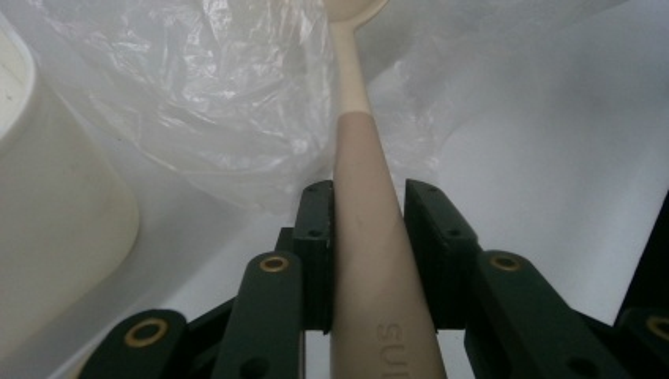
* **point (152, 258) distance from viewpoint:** 17 cm
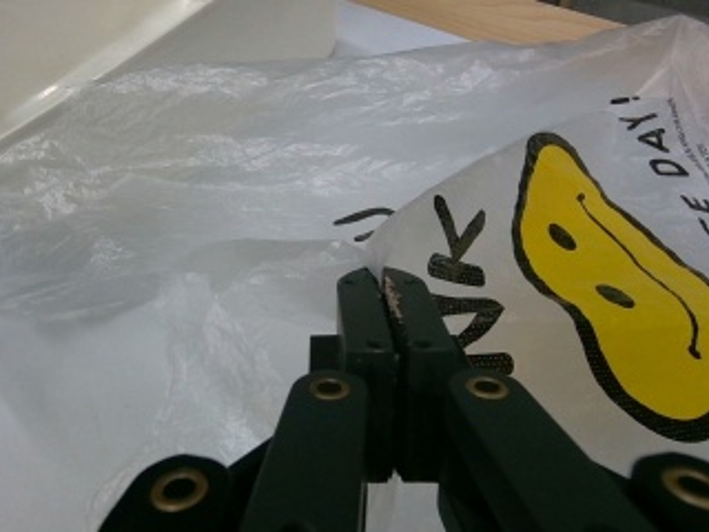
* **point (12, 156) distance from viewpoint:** 21 cm
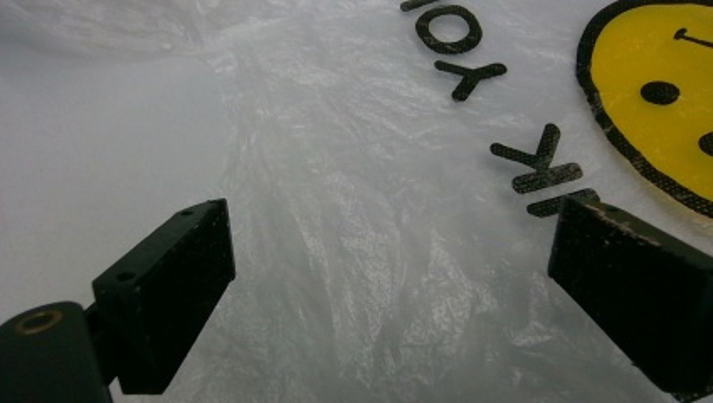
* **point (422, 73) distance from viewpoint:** 16 cm
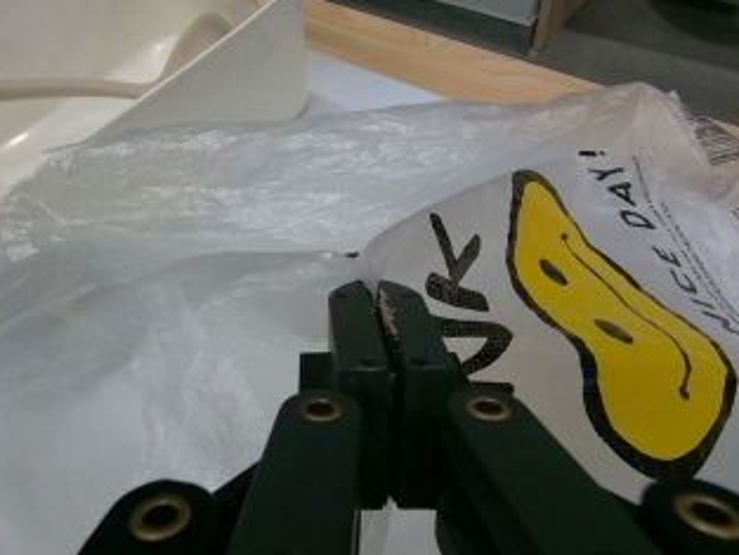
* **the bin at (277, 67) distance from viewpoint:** 32 cm
